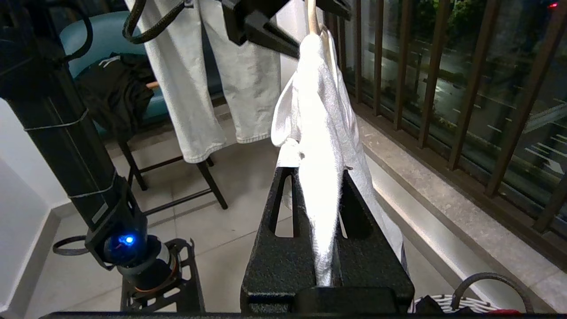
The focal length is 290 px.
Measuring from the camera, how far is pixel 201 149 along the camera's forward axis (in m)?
0.995

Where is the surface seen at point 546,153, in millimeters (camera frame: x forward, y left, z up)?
(627, -581, 20)

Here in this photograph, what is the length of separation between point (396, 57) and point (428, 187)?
0.450m

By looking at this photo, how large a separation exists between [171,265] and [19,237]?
1165 mm

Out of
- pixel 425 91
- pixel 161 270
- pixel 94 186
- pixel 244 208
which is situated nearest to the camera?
pixel 94 186

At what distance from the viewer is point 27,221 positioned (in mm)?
1334

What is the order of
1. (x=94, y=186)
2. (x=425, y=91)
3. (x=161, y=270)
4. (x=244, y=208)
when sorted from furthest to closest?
(x=244, y=208) → (x=425, y=91) → (x=161, y=270) → (x=94, y=186)

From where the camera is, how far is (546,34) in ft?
1.798

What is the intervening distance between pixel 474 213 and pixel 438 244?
0.207 m

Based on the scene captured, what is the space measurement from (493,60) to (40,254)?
191.7 cm

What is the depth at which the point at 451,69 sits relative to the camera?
78.7cm

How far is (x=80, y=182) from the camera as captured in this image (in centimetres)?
36.8

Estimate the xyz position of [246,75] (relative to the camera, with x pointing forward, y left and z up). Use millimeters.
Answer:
(884, 118, 267)

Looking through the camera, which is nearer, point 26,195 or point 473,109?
point 473,109

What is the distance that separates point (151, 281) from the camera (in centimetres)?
56.0

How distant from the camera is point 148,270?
0.542 meters

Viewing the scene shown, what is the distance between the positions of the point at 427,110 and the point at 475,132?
0.557 ft

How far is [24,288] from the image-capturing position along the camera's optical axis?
1219 mm

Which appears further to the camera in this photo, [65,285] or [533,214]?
[65,285]

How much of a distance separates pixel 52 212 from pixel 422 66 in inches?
73.04

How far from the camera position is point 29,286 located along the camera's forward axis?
124.5cm

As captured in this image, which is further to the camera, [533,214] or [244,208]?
[244,208]

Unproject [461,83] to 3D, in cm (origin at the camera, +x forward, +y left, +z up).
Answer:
(77.4, -48.2, 21.4)
